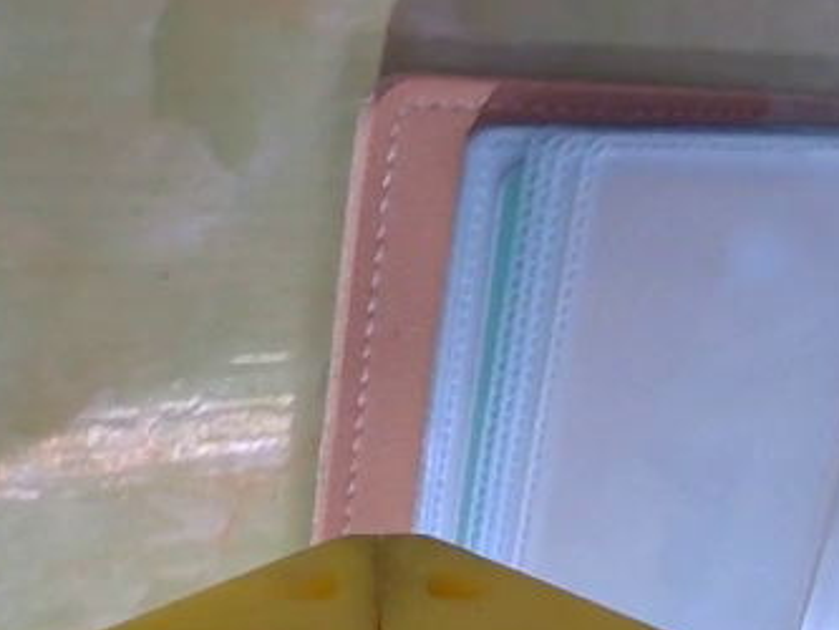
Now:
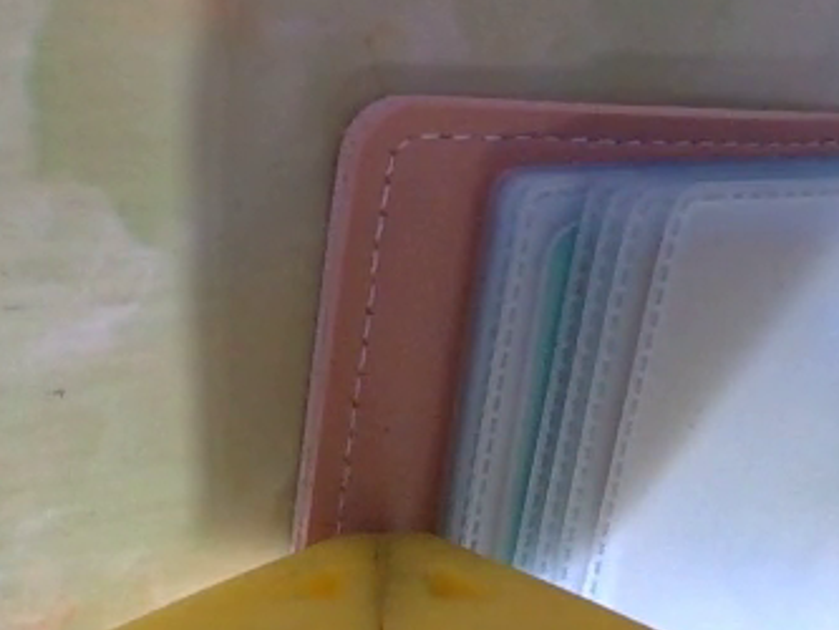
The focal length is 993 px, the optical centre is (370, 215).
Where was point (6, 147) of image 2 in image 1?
[135, 96]
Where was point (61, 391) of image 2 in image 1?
[166, 274]
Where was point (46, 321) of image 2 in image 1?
[157, 222]
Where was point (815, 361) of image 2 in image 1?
[745, 285]
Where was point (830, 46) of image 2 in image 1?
[765, 40]
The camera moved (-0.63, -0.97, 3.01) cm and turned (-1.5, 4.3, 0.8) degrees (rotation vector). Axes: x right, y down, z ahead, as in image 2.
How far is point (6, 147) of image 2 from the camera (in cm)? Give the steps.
In image 1: (135, 96)
Lens distortion: small
Without the rotation = (135, 96) rotated by (1.5, -4.3, -0.8) degrees = (52, 71)
Disparity in y = 71 − 147 = -76 px
Pixels from centre = 71 − 215 = -144 px
Depth = (focal length × move down − pixels from centre × move ahead) / disparity = (993 × (-0.97) − (-144) × 3.01) / (-76) = (-963.21 − (-433.44)) / (-76) = -529.77 / (-76) = 7.0 cm
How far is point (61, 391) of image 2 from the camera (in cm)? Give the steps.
In image 1: (166, 274)
Lens distortion: small
Without the rotation = (166, 274) rotated by (1.5, -4.3, -0.8) degrees = (88, 252)
Disparity in y = 252 − 391 = -139 px
Pixels from centre = 252 − 215 = 37 px
Depth = (focal length × move down − pixels from centre × move ahead) / disparity = (993 × (-0.97) − 37 × 3.01) / (-139) = (-963.21 − 111.37) / (-139) = -1074.58 / (-139) = 7.7 cm
